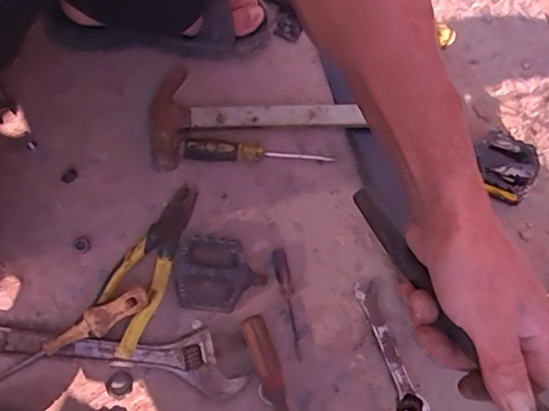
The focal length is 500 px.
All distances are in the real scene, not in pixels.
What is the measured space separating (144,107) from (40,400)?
34.9 cm

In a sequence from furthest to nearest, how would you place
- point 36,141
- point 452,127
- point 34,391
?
point 36,141, point 34,391, point 452,127

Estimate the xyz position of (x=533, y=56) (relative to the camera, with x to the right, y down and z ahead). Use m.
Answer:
(0.360, -0.208, 0.709)

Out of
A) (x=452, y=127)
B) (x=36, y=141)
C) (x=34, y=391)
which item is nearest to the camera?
(x=452, y=127)

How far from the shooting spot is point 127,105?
0.612 m

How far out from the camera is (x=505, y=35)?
71.5 cm

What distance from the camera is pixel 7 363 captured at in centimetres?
53.3

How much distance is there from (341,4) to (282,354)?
0.389 meters

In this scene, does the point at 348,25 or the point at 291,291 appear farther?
the point at 291,291

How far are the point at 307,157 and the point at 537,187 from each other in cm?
30.4

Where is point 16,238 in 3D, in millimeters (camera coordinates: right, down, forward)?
(-295, 38, 562)

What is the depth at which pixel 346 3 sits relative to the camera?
0.335m

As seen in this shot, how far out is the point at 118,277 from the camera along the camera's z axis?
21.61 inches

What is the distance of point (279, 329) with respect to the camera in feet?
1.910

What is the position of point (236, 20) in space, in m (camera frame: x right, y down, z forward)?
(-0.049, -0.236, 0.627)

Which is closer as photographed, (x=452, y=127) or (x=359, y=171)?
(x=452, y=127)

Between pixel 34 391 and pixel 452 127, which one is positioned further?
pixel 34 391

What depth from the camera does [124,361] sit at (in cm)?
53.8

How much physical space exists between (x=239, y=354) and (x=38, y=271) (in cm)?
24.5

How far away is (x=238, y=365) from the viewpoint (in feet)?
1.862

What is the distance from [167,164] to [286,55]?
0.736ft

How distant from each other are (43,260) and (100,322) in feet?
0.364

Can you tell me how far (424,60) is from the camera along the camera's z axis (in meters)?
0.326
